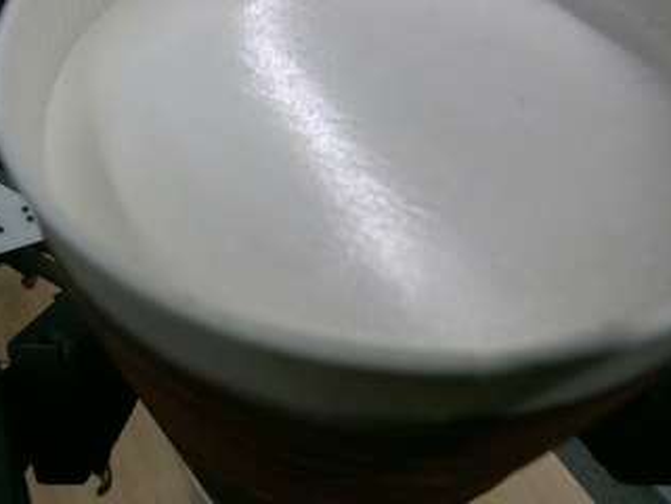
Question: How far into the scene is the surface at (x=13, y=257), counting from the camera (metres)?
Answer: 0.330 metres

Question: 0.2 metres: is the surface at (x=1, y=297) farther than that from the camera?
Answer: Yes

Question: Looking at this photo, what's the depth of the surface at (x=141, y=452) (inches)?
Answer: 17.1 inches

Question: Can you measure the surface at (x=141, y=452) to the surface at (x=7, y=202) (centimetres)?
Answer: 27.8 centimetres

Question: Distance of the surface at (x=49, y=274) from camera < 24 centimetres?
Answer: No

